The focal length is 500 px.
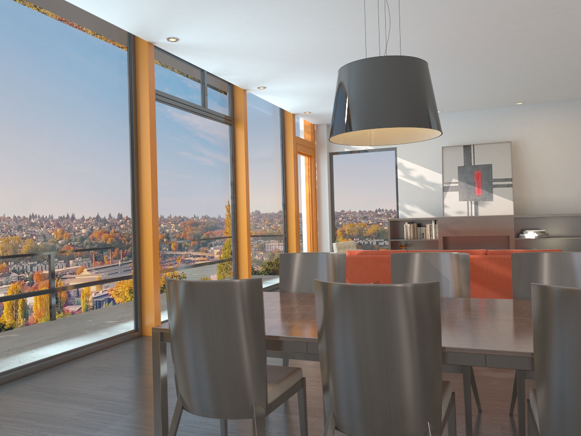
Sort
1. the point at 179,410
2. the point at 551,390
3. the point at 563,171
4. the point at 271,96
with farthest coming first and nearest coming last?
the point at 563,171
the point at 271,96
the point at 179,410
the point at 551,390

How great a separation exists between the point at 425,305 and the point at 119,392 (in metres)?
2.67

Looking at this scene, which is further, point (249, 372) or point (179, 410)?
point (179, 410)

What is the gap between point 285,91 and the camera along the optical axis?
7657 mm

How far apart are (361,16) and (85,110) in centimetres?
279

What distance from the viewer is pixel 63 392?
143 inches

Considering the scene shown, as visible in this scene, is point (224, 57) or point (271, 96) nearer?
point (224, 57)

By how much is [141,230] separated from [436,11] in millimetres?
3710

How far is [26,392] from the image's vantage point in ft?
12.0

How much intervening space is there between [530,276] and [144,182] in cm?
391

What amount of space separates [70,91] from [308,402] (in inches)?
136

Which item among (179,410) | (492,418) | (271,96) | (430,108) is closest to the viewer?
(179,410)

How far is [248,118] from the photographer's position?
8.02 m

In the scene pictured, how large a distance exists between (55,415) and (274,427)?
1.43 m

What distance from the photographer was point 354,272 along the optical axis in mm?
5334

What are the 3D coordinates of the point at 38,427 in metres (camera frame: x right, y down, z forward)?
(-1.51, 1.28, 3.01)

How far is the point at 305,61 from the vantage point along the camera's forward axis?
6199 mm

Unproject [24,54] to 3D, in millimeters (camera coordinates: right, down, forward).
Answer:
(-2209, -1324, 4181)

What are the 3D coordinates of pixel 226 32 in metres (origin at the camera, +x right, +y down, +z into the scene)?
(-0.66, -1.87, 5.19)

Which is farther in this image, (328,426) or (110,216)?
(110,216)

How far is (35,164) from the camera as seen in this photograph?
4.24 meters

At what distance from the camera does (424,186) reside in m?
9.77

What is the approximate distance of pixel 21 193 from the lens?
4110 mm
